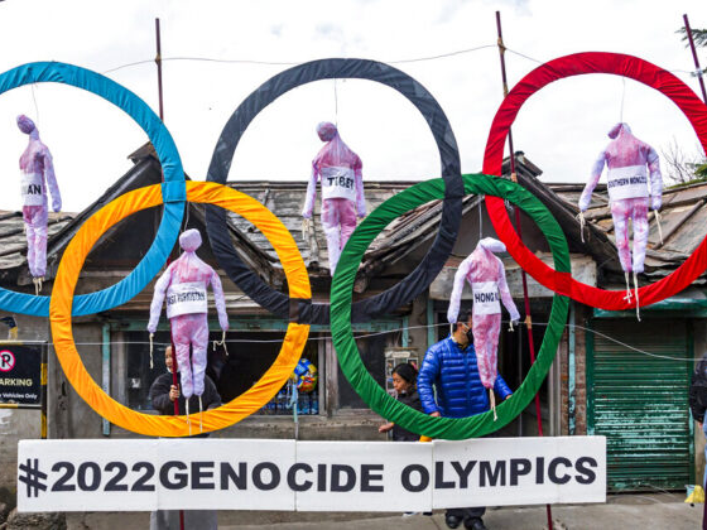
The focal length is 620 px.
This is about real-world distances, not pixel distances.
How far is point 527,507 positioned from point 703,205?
5172 mm

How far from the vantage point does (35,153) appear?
4.71m

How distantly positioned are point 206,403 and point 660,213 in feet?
24.1

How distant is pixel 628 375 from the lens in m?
7.82

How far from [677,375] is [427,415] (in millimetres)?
4588

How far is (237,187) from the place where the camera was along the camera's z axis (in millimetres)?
9908

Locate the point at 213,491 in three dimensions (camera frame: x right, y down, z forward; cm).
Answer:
(-113, 183, 497)

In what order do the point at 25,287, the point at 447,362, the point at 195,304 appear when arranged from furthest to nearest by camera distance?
1. the point at 25,287
2. the point at 447,362
3. the point at 195,304

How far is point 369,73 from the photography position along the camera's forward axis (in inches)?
194

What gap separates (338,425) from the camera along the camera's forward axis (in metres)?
7.26

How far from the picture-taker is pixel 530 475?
509cm

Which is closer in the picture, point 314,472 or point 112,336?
point 314,472

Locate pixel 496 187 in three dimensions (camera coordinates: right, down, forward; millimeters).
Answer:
(1156, -628, 5060)

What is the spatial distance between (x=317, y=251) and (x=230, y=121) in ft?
8.34

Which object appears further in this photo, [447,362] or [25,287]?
[25,287]

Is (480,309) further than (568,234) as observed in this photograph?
No

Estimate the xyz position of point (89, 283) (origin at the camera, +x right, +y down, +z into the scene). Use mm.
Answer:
(-3019, 209, 6944)

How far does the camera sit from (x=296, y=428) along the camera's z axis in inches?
285

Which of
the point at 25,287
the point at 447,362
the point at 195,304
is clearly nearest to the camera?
the point at 195,304

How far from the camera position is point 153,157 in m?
6.59

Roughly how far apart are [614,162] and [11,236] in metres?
7.17

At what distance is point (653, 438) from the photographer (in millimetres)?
7867

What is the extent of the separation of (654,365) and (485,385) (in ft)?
12.9
